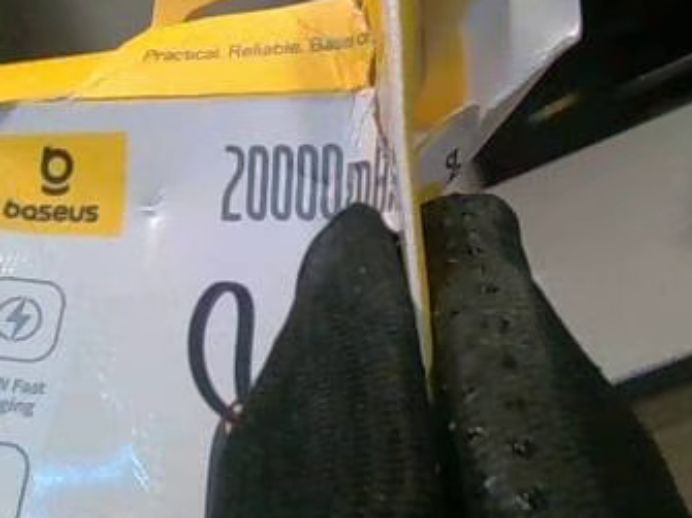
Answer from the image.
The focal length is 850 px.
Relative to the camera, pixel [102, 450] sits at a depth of 12.7 centimeters.
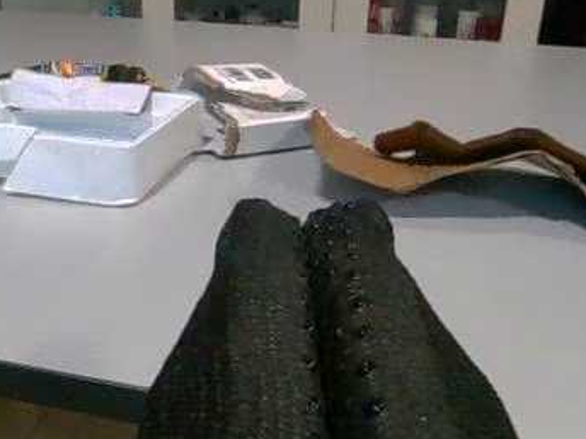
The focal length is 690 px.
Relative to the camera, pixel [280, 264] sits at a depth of 7.9 centimeters.
